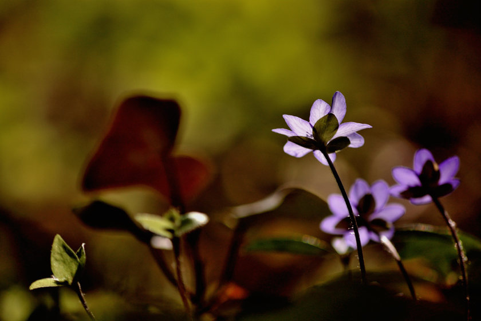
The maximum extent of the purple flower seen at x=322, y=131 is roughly 0.9 in.
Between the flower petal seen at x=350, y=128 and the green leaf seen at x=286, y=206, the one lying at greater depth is the green leaf.
